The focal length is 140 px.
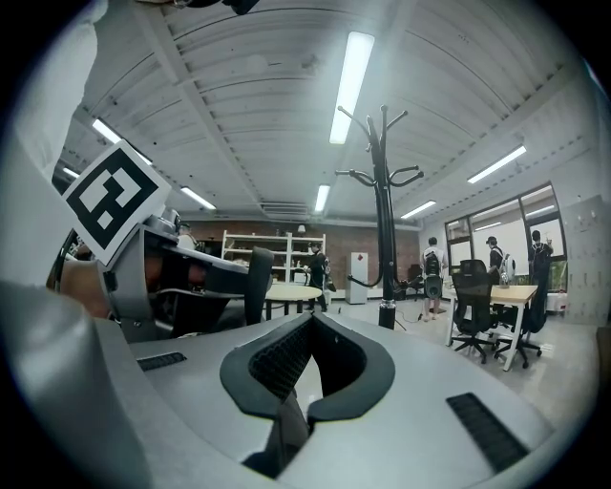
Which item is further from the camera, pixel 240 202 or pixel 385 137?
pixel 240 202

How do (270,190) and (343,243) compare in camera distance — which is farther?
(343,243)

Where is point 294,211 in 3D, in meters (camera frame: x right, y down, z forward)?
(-0.469, -0.868, 3.892)

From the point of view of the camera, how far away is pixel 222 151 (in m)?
1.737

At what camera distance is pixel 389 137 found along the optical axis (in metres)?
1.600

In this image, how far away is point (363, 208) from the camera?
3.948 meters

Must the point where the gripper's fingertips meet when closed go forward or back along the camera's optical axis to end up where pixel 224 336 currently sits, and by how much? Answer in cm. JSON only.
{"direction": "back", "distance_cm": 4.3}

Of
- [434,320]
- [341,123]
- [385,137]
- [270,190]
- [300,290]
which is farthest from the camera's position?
[270,190]

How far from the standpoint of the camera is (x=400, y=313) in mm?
2716

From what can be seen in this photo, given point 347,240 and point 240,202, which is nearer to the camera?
point 240,202

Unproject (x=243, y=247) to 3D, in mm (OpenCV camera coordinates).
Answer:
(-1998, 142, 4020)

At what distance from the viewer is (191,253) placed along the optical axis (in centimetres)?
8.7

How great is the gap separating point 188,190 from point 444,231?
21.241ft

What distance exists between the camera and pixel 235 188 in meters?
3.039

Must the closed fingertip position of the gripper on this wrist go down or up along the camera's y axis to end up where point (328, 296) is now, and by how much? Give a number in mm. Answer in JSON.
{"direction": "down", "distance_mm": 1354}

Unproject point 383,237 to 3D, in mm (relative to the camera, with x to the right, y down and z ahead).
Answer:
(217, -17, 410)

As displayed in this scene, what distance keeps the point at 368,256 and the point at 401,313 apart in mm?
1787

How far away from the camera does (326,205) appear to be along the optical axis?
3.559 meters

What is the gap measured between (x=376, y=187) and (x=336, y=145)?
194.7 centimetres

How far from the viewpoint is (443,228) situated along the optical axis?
3287mm

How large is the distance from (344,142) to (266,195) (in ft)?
8.254

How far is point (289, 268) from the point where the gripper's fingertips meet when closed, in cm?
381.8

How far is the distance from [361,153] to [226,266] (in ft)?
8.331

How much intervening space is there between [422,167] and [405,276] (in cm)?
332.6

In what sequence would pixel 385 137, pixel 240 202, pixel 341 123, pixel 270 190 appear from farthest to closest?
pixel 240 202 > pixel 270 190 > pixel 341 123 > pixel 385 137

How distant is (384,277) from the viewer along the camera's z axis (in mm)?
390

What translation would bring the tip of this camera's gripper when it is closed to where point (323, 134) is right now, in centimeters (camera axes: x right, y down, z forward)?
(16.6, -155.9, 160.6)
